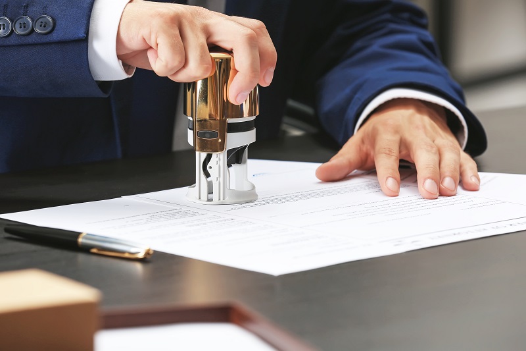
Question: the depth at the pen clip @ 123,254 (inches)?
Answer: 27.1

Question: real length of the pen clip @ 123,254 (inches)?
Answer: 1.6

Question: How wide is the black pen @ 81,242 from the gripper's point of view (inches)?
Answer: 0.4

